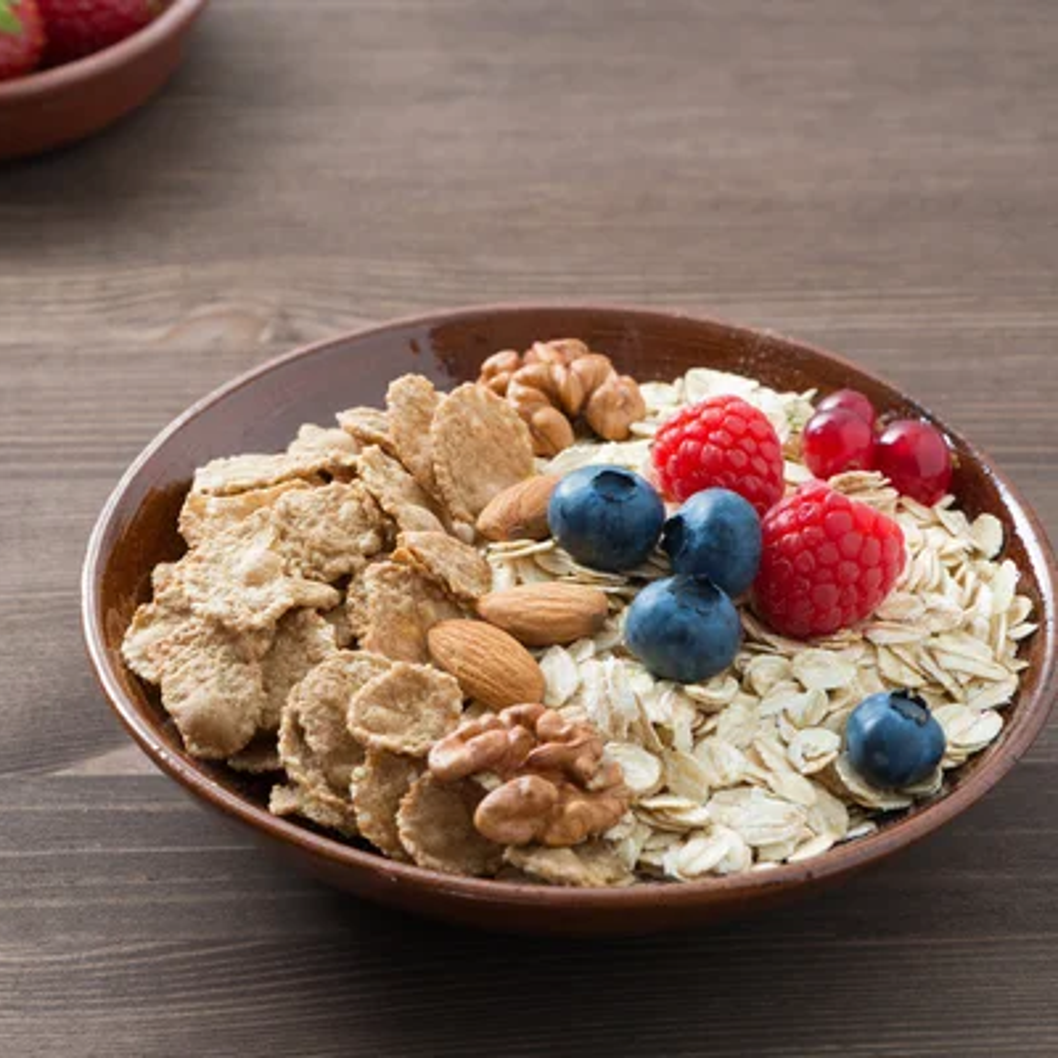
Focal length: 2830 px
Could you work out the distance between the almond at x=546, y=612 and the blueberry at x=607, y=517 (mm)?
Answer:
~17 millimeters
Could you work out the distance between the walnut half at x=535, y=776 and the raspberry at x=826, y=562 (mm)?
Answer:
~58 millimeters
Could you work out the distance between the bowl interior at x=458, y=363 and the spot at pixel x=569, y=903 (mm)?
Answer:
~132 millimeters
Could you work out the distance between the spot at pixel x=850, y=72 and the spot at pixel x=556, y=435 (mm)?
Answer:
~216 millimeters
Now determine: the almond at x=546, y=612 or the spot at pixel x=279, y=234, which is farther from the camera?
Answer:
the spot at pixel x=279, y=234
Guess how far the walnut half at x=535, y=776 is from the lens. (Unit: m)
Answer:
~0.389 meters
